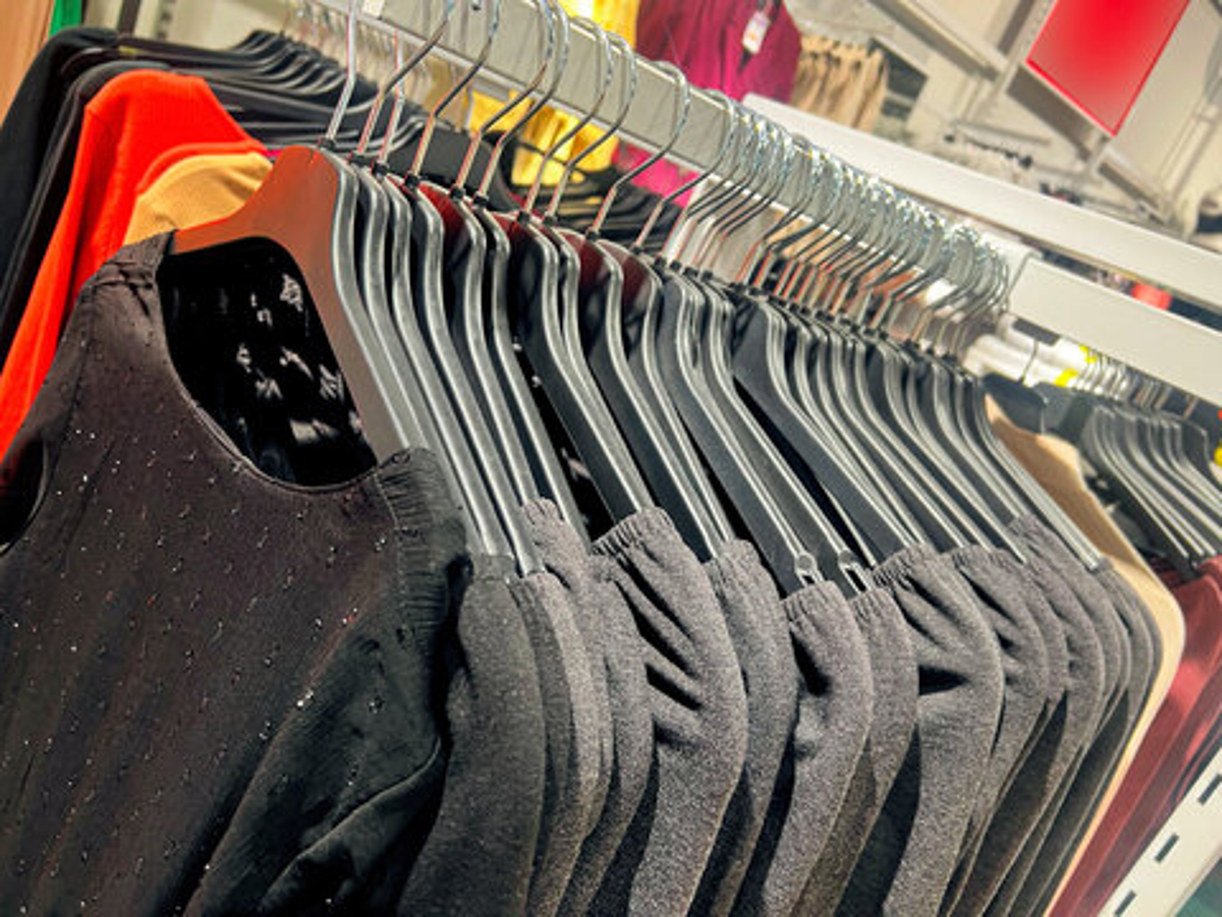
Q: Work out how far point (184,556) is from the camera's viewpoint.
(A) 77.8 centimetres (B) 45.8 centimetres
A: A
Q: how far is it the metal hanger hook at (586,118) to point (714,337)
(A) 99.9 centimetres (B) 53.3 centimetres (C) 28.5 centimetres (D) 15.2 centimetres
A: D
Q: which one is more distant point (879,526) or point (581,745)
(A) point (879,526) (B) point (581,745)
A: A
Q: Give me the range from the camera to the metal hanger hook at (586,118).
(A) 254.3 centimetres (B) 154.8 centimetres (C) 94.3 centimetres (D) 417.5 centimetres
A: C
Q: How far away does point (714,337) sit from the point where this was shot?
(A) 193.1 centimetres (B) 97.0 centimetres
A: B
